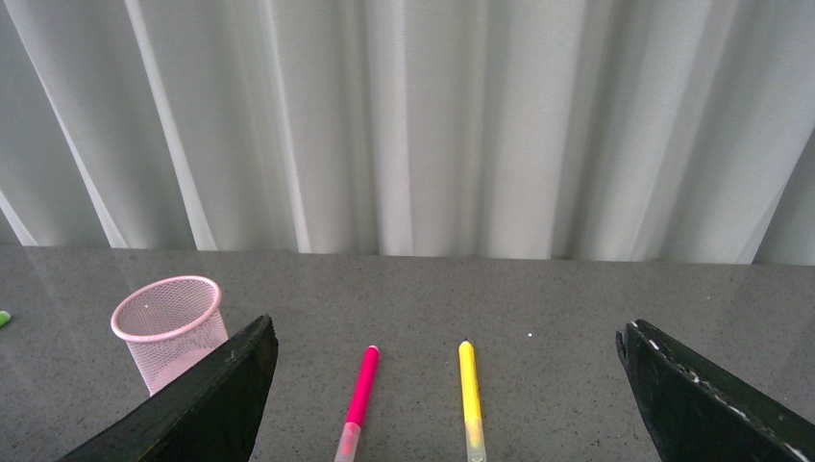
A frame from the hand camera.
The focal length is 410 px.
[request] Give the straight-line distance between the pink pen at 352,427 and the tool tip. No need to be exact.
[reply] I estimate 12 in.
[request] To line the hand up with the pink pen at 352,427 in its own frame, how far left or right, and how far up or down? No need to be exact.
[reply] Move 2 in to the left and 10 in down.
